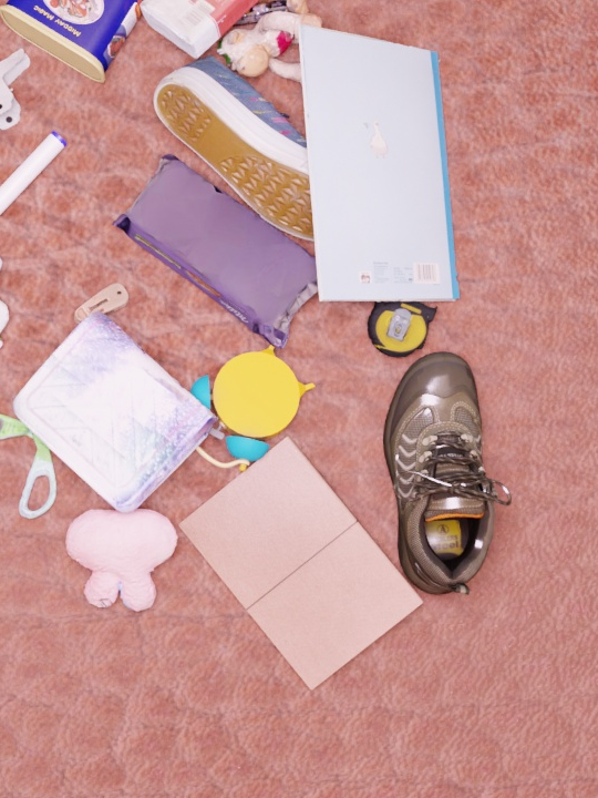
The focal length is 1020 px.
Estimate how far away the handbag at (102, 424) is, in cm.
96.4
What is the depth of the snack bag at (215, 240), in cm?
98.7
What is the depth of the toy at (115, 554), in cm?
98.8
